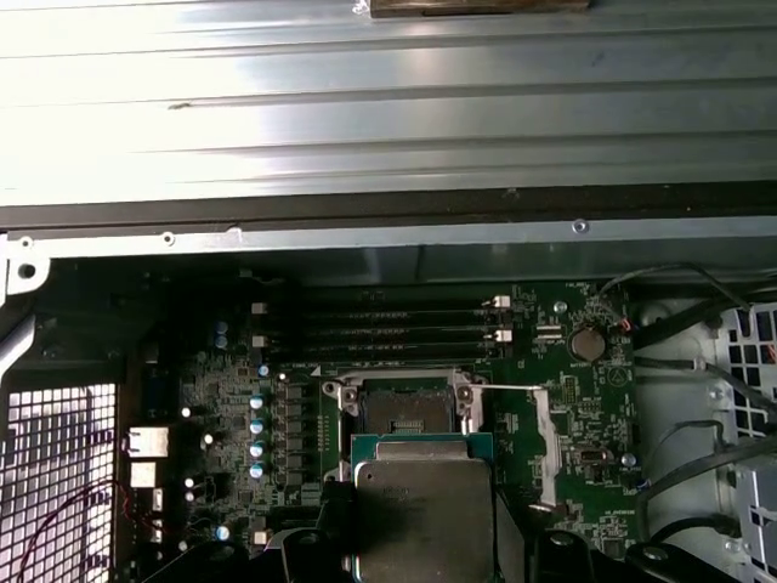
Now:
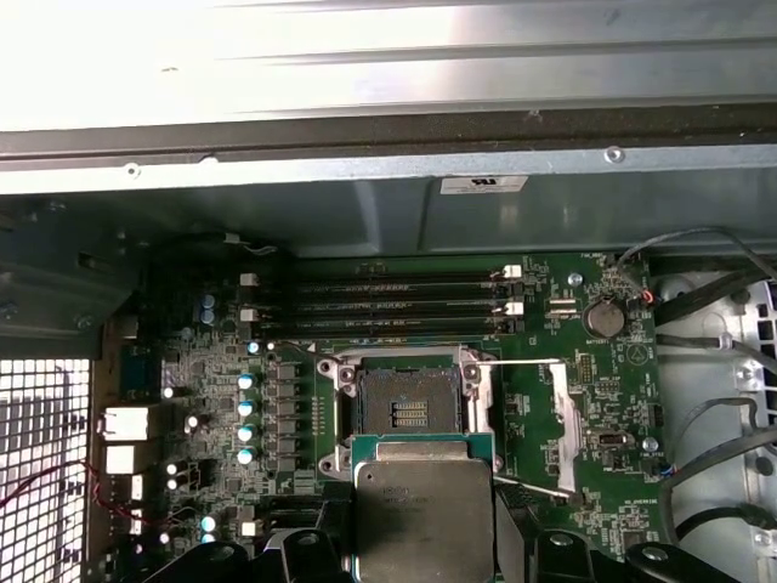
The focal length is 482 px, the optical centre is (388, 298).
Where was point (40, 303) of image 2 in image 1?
[78, 340]
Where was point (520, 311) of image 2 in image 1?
[508, 338]
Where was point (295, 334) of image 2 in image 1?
[302, 358]
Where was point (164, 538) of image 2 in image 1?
[182, 546]
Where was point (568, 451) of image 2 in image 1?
[550, 469]
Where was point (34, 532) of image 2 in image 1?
[70, 542]
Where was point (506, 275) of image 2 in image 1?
[496, 304]
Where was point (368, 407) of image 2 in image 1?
[369, 425]
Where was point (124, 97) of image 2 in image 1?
[141, 133]
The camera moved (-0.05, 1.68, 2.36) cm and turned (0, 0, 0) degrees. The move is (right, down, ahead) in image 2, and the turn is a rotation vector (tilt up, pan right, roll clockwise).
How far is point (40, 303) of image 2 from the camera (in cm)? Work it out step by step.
Same point in image 1: (78, 340)
Lens distortion: small
Without the rotation = (78, 340) rotated by (0, 0, 0) degrees = (78, 340)
Disparity in x = 78 - 40 = 38 px
Pixels from centre = 78 - 388 = -310 px
Depth = (focal length * move right - pixels from centre * move ahead) / disparity = (482 * (-0.05) - (-310) * 2.36) / 38 = (-24.1 - (-731.6)) / 38 = 707.5 / 38 = 18.6 cm
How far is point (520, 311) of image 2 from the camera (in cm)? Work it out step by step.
Same point in image 1: (508, 338)
Lens distortion: small
Without the rotation = (508, 338) rotated by (0, 0, 0) degrees = (508, 338)
Disparity in y = 338 - 311 = 27 px
Pixels from centre = 338 - 298 = 40 px
Depth = (focal length * move down - pixels from centre * move ahead) / disparity = (482 * 1.68 - 40 * 2.36) / 27 = (809.76 - 94.4) / 27 = 715.36 / 27 = 26.5 cm
